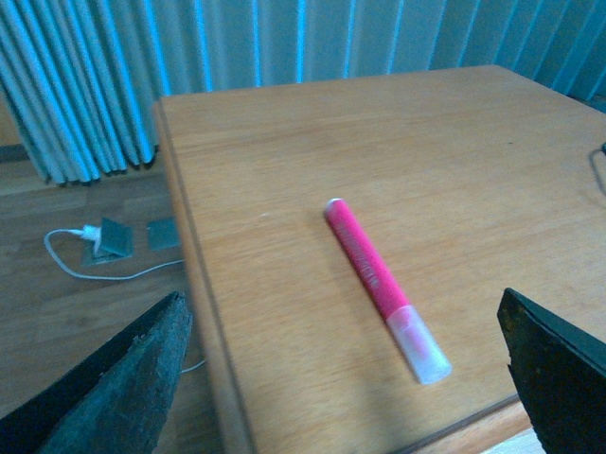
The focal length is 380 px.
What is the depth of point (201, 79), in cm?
106.2
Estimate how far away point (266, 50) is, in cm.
106.3
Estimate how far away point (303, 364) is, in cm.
18.6
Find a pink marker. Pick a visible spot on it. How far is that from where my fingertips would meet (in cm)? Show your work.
Where the fingertips would meet: pixel (340, 300), depth ≈ 10.2 cm
Pink marker: pixel (379, 284), depth ≈ 21.1 cm
Forward = object depth − fingertip depth = 21.1 − 10.2 = 10.9 cm
Right of the fingertips ≈ 3.3 cm
Down from the fingertips ≈ 1.1 cm
Distance = √(forward² + right² + down²) = √(10.9² + 3.3² + 1.1²) = 11.4 cm
